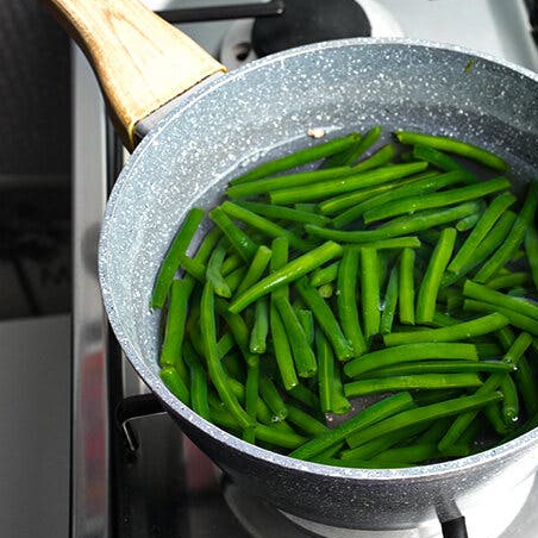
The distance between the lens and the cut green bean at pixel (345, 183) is 715 millimeters.
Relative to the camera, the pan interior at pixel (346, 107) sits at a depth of 731 millimeters.
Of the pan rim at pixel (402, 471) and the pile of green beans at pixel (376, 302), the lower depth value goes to the pan rim.
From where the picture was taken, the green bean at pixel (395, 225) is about 701 millimeters away.
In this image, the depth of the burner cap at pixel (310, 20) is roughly 777 millimeters.
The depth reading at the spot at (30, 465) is 889 millimeters.
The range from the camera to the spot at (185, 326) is 677 millimeters.
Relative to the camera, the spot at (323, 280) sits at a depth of 686 millimeters.
